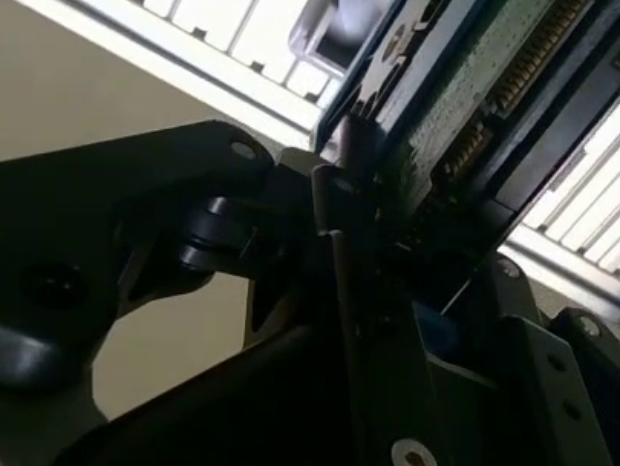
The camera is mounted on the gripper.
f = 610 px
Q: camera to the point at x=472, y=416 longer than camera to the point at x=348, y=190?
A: no
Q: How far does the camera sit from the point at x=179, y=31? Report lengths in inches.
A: 14.9
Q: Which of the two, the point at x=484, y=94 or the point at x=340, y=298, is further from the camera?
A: point at x=484, y=94
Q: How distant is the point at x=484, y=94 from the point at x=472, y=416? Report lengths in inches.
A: 2.4
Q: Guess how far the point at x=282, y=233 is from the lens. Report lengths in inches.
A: 4.4
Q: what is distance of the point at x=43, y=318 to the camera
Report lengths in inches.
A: 2.7
